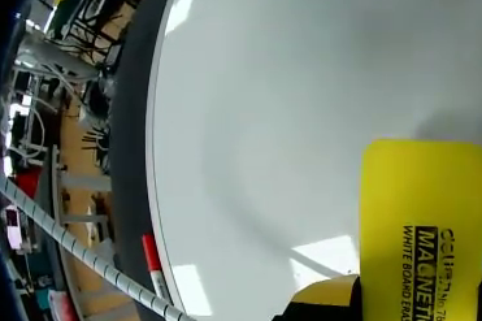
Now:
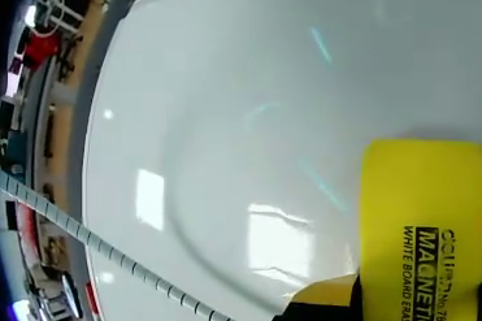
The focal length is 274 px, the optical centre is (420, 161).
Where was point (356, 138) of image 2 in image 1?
out of view
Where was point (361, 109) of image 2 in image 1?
out of view
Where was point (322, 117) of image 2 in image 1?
out of view
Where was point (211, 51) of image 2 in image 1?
out of view
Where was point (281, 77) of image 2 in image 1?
out of view
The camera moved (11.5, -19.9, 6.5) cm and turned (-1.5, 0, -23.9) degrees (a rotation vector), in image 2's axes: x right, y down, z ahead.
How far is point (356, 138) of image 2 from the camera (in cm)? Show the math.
Match in image 1: out of view, so can't triangulate
Depth by eye ≈ 12.6 cm
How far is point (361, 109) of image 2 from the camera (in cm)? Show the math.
Match in image 1: out of view, so can't triangulate
Depth by eye ≈ 12.7 cm
